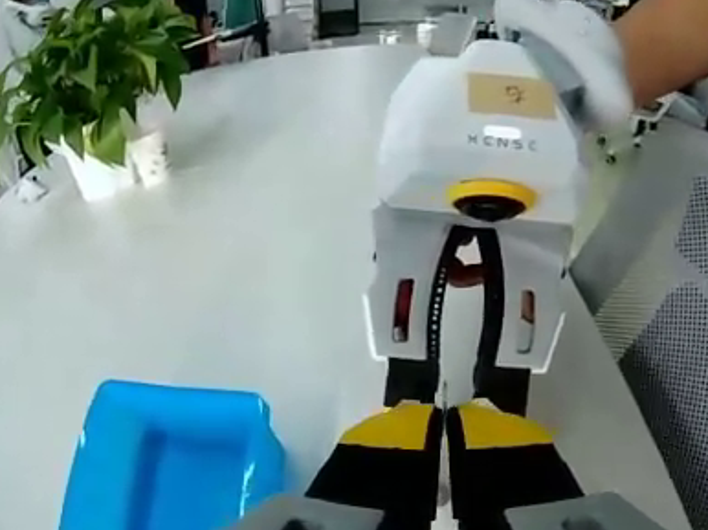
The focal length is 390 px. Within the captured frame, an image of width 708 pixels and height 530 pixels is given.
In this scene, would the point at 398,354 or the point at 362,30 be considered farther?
the point at 362,30

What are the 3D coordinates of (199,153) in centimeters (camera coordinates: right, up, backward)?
(-27.7, 18.3, -61.6)

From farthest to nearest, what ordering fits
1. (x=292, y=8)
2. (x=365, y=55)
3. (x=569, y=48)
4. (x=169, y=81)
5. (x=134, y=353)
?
(x=292, y=8)
(x=365, y=55)
(x=169, y=81)
(x=134, y=353)
(x=569, y=48)

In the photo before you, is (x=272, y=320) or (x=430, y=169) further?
(x=272, y=320)

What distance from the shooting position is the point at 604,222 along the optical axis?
0.27 metres

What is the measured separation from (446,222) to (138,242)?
0.40 m

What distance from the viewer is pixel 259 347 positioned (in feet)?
0.93

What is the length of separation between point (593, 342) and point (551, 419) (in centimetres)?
7.5

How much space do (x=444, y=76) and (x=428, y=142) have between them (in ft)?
0.07

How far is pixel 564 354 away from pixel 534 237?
138mm

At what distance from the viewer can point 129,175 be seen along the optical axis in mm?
545

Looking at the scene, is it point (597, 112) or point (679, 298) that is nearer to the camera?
point (597, 112)

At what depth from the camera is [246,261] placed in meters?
0.37

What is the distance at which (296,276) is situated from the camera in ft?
1.12

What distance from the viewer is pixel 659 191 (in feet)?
0.72

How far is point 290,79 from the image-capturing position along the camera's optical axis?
1.00m

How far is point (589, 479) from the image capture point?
16.5 cm

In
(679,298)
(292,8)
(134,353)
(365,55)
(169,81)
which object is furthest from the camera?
(292,8)

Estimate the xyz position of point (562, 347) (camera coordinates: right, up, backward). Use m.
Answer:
(0.143, -0.062, -0.240)

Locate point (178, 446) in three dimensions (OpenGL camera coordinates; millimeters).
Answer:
(-122, -119, -218)

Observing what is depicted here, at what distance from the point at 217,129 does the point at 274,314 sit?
54.5 centimetres

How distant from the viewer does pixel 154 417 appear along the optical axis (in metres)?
0.21

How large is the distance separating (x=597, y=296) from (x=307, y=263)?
0.26 m
